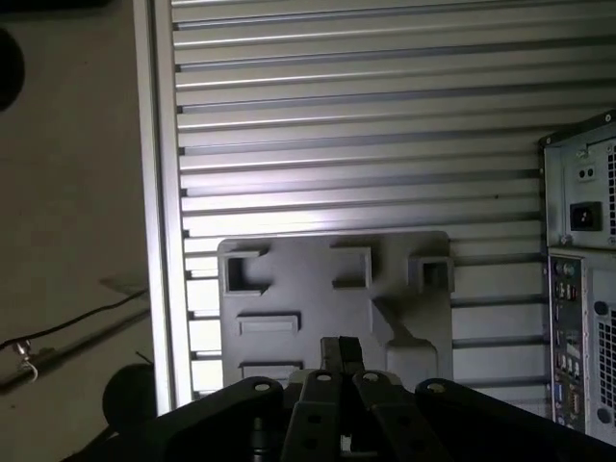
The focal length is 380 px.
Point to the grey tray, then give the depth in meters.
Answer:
[337, 278], 0.354 meters

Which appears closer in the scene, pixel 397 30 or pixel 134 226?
pixel 397 30

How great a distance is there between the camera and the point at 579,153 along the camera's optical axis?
31.5 centimetres

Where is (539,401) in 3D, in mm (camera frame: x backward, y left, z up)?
(-358, -220, -159)

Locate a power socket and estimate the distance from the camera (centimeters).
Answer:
(582, 214), 31.5 centimeters

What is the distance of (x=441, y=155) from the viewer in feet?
1.163

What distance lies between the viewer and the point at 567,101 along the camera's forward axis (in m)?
0.348

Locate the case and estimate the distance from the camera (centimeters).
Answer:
[580,289], 30.2 centimeters

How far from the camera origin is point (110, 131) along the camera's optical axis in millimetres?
1173

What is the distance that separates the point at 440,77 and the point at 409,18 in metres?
0.062

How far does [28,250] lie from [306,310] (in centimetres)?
122.1

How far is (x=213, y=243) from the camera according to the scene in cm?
36.6

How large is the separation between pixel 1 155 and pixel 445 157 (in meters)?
1.389

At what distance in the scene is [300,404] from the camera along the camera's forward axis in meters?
0.093

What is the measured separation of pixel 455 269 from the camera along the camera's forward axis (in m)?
0.357

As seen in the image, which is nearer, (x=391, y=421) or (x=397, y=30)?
(x=391, y=421)

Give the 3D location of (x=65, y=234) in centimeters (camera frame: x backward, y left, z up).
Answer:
(-118.6, 76.4, 0.2)

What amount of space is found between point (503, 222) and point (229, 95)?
28.5 cm

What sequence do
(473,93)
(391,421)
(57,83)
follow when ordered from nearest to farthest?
1. (391,421)
2. (473,93)
3. (57,83)

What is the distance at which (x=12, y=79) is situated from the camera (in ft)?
3.862
